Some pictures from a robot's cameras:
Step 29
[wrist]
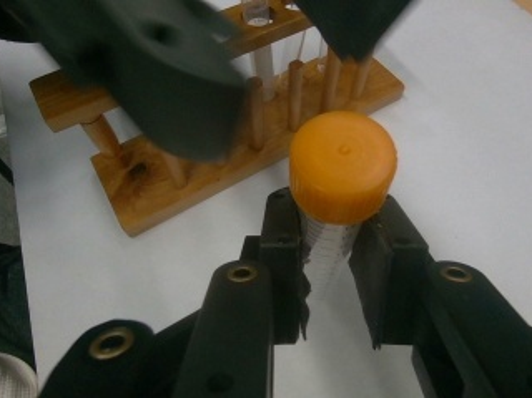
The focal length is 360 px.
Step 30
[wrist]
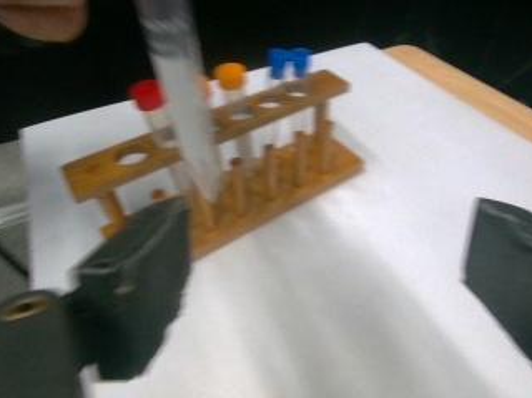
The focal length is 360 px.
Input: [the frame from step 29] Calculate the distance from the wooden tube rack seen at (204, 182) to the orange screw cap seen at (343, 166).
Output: Approximately 20.1 cm.
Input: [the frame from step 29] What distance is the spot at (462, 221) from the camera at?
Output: Looks like 23.8 cm.
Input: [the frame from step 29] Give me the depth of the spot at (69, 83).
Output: 19.9 cm or so.
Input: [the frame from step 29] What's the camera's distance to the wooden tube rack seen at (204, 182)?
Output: 24.8 cm.
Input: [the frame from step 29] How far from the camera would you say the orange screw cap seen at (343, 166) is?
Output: Roughly 5.4 cm from the viewpoint.
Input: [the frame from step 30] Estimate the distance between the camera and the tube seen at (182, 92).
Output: About 14.1 cm from the camera.
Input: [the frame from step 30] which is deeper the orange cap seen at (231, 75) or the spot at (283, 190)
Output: The spot at (283, 190) lies farther out.
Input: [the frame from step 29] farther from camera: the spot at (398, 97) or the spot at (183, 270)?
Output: The spot at (398, 97) lies farther out.
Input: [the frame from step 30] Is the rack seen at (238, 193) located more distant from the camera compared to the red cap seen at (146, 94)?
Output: Yes
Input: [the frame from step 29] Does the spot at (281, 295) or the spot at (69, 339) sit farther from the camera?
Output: The farther one is the spot at (69, 339).
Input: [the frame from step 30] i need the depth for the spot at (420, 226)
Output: 30.9 cm, roughly.
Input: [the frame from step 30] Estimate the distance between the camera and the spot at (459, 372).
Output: I'd say 22.4 cm.
